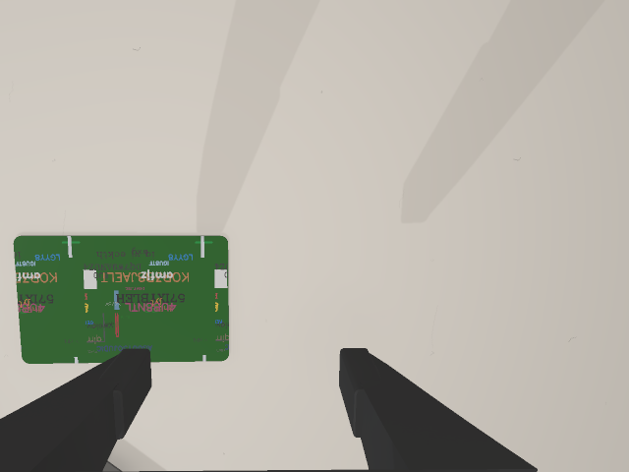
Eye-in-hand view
What distance is the card at pixel x=122, y=297 from the camera at? Tell me briefly.
Answer: Roughly 17.2 centimeters.
Estimate the distance between the camera and the point at x=247, y=387. Tell me briefly.
Answer: About 18.5 centimeters from the camera.
what is distance of the point at x=60, y=262 to the camera
Tell me briefly.
Answer: Estimated at 16.7 centimeters.
